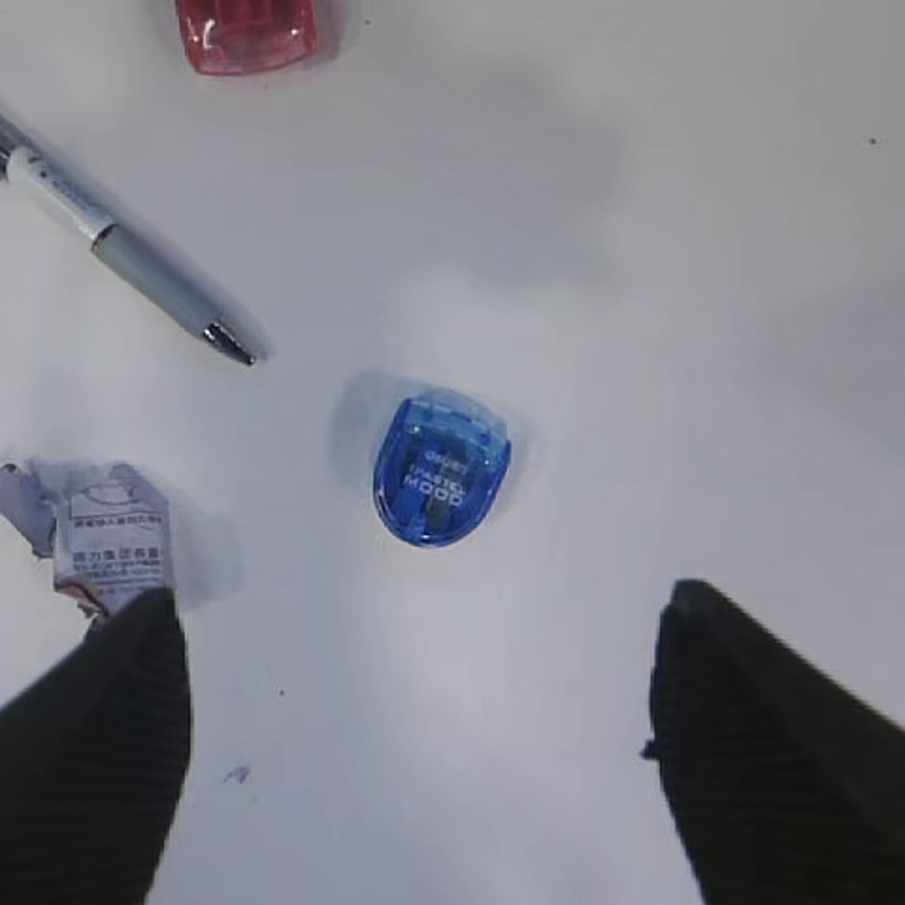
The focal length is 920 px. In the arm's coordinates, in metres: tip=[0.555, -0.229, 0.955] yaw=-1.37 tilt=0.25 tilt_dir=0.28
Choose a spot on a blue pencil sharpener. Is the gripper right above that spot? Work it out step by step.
Blue pencil sharpener: pixel (440, 470)
Going straight down, the gripper lands at: (415, 411)
Offset right in the image ≈ 0.008 m
Offset up in the image ≈ -0.017 m
Image right, in the arm's axes = (cos(yaw), sin(yaw)) = (cos(-1.37), sin(-1.37)) = (0.199, -0.980)
Image up, in the arm's axes = (-sin(yaw), cos(yaw)) = (0.980, 0.199)
Move = offset right × image right + offset up × image up = 0.008 × (0.199, -0.980) + (-0.017) × (0.980, 0.199) = (-0.015, -0.011) m
Target = tip + move = (0.555, -0.229) + (-0.015, -0.011) = (0.540, -0.240) m
Distance to move = √((-0.015)² + (-0.011)²) = 0.019 m
Lined up (within 0.02 m)? 0.019 < 0.02, so yes
